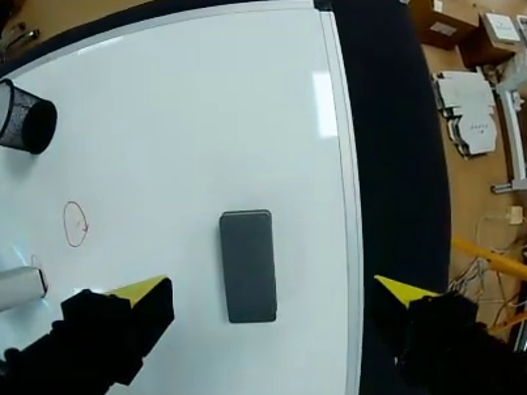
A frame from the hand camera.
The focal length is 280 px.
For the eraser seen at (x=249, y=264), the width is 48 mm.
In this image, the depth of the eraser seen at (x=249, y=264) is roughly 251 mm.
